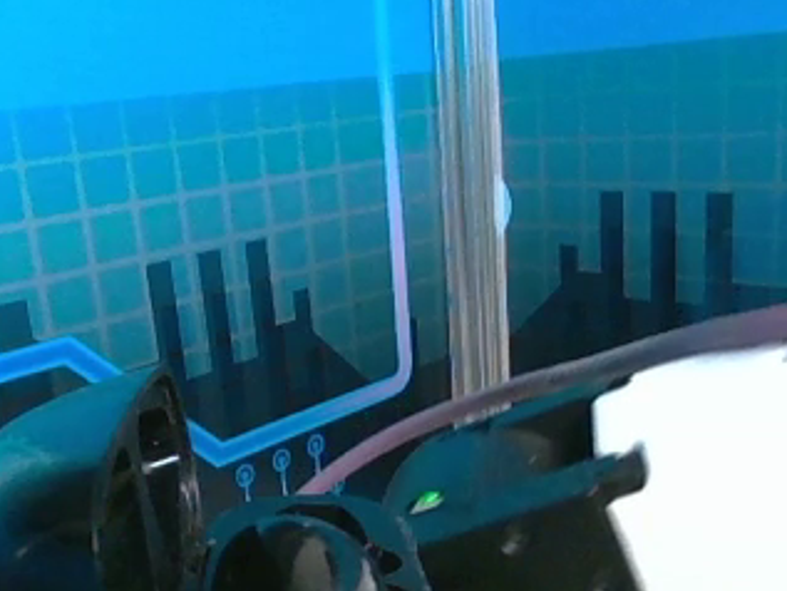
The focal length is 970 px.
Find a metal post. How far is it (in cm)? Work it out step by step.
Position in the image: (463, 43)
Endpoints: (437, 85), (497, 83)
Size in the image = √((497 − 437)² + (85 − 83)²) = 60 px
Physical size ≈ 4.9 cm
Distance from the camera = focal length × physical size / size in the image = 970 × 4.9 / 60 = 79.2 cm
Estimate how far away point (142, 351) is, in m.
0.650
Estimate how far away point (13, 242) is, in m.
0.577
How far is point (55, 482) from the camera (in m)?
0.072
